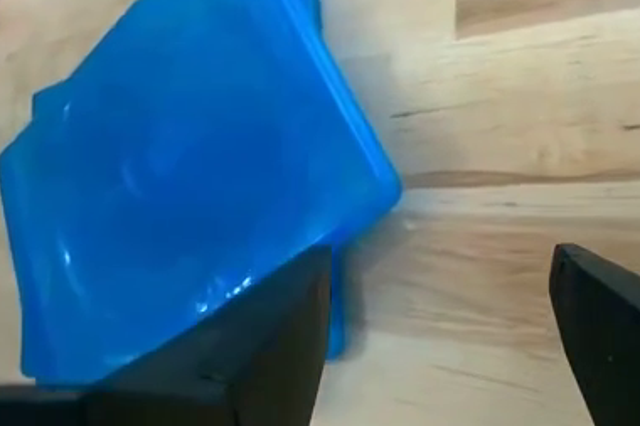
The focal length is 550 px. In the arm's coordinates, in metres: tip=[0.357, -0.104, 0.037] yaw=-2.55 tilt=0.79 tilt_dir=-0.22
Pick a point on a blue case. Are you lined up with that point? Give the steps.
Blue case: at (192, 164)
Going straight down, the gripper lands at: (530, 265)
Offset right in the image ~ -0.104 m
Offset up in the image ~ 0.033 m
Image right, in the arm's axes = (cos(yaw), sin(yaw)) = (cos(-2.55), sin(-2.55)) = (-0.830, -0.558)
Image up, in the arm's axes = (-sin(yaw), cos(yaw)) = (0.558, -0.830)
Move = offset right * image right + offset up * image up = -0.104 * (-0.830, -0.558) + 0.033 * (0.558, -0.830) = (0.105, 0.031) m
New position = tip + move = (0.357, -0.104) + (0.105, 0.031) = (0.462, -0.073) m
Distance to move = sqrt(0.105**2 + 0.031**2) = 0.109 m
Lined up (within 0.02 m)? 0.109 >= 0.02, so no
